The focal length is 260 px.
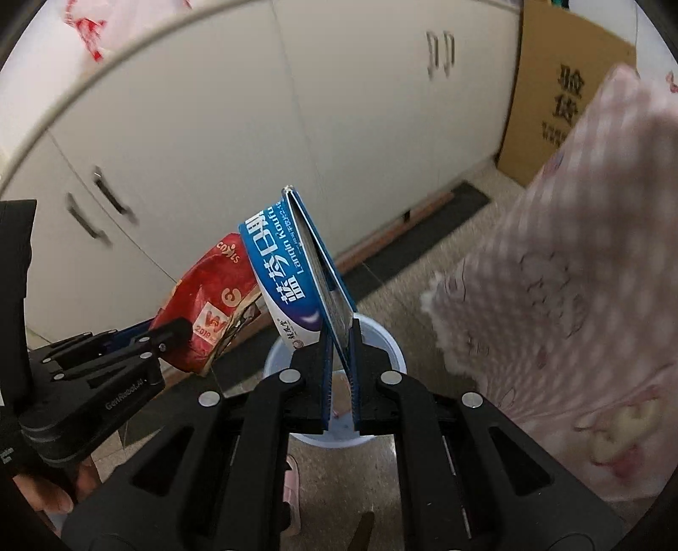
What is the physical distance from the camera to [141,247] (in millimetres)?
378

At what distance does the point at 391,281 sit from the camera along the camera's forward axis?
782 millimetres

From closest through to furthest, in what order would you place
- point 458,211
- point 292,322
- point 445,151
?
point 292,322
point 445,151
point 458,211

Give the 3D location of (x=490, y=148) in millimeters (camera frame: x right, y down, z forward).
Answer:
(628, -477, 899)

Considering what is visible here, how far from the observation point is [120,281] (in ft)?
1.246

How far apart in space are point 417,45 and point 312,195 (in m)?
0.426

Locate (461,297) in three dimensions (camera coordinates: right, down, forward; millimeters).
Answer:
(145, 43, 290)

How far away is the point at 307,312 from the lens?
0.114 meters

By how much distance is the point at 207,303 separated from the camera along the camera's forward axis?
17.5 cm

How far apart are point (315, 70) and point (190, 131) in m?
0.228

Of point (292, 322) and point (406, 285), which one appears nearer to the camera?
point (292, 322)

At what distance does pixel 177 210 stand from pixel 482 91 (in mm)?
904

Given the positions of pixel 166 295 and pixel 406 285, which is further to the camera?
pixel 406 285

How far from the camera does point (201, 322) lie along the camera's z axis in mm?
170

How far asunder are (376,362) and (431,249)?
78.9cm

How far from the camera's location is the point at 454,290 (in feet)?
0.988

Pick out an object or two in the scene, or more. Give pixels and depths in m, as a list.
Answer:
- flattened blue box (293, 271): 0.111 m

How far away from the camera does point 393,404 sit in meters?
0.070
